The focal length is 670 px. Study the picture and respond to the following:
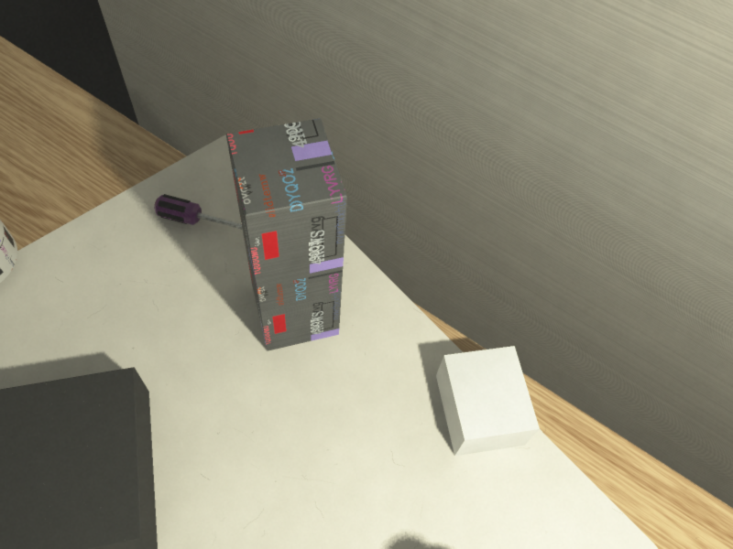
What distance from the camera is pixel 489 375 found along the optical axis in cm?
53.1

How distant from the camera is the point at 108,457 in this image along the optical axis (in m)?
0.470

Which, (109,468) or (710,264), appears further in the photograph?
(710,264)

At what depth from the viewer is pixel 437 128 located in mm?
895

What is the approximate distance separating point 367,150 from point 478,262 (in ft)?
0.808

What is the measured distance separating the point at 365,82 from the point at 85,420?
1.981 ft

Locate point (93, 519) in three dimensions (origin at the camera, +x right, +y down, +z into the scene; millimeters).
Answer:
(-183, 164, 449)

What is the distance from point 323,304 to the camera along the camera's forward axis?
0.531 metres

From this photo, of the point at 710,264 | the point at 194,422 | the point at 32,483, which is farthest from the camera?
the point at 710,264

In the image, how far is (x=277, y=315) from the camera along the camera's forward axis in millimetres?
525

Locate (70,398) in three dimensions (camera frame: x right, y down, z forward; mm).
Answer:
(-217, 91, 491)

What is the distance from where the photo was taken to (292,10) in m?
0.902

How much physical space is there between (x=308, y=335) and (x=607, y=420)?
78.0 centimetres

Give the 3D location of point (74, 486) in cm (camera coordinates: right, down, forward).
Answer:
(-20.0, 14.5, 45.9)

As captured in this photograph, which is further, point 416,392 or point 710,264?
point 710,264

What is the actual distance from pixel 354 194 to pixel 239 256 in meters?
0.536

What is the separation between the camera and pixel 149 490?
49.4cm

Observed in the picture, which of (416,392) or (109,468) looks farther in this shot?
(416,392)

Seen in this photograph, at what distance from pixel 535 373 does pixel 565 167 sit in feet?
1.636

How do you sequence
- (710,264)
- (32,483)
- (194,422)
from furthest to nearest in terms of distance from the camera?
(710,264) → (194,422) → (32,483)

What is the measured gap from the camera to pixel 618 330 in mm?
969

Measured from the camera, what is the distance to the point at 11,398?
1.601ft

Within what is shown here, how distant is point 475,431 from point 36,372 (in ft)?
1.183
